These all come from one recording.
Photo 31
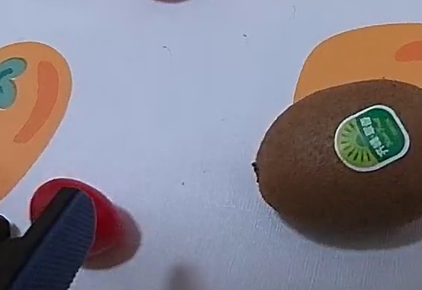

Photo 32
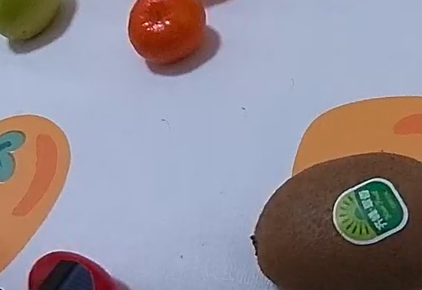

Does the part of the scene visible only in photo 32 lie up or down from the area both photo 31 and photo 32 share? up
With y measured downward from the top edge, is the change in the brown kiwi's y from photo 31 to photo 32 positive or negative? positive
